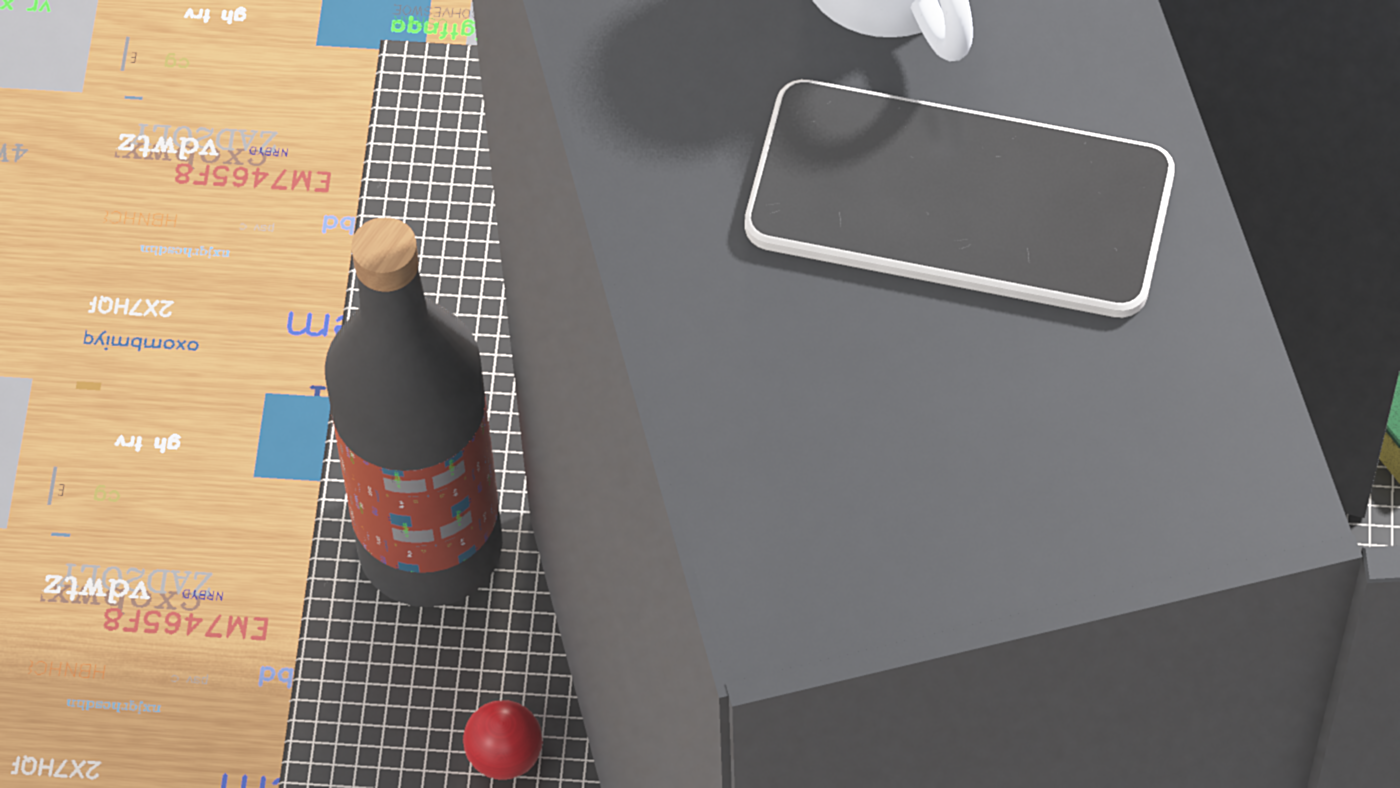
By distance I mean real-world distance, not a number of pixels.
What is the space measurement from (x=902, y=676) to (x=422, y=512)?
2.357 ft

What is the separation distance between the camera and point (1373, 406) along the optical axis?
7.393ft

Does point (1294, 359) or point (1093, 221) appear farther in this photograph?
point (1294, 359)

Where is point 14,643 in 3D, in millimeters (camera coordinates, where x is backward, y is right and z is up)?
(-3013, -455, -166)

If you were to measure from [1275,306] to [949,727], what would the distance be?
0.638 meters

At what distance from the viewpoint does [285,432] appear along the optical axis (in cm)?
308.7

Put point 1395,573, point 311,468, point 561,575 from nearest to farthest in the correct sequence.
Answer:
point 1395,573, point 561,575, point 311,468

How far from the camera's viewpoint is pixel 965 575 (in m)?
1.573

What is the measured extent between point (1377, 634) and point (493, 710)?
0.752 m

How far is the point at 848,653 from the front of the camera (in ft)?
5.115

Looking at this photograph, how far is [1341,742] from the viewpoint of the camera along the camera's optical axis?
1.686m

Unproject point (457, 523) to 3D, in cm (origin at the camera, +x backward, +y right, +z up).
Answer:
(-227.3, -12.2, -6.5)

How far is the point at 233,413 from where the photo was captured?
309.5cm

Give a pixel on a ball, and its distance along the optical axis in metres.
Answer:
(502,739), 2.263 metres

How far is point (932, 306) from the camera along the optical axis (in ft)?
5.332

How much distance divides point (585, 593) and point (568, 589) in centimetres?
11.1

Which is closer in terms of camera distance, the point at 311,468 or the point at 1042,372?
the point at 1042,372

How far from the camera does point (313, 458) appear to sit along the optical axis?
3.077 metres
